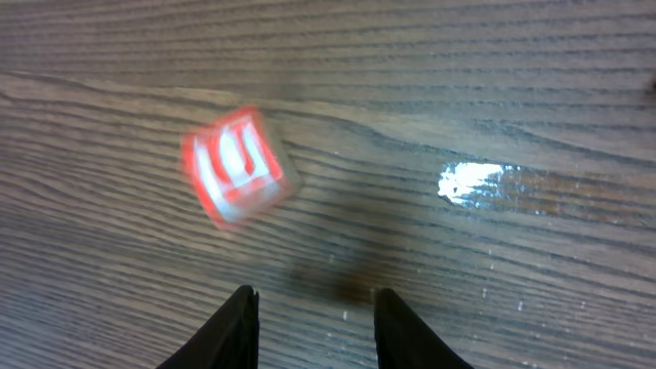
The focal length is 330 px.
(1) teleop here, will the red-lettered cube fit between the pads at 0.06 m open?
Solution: yep
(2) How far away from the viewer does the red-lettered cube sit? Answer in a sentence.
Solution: The range from the camera to the red-lettered cube is 0.148 m.
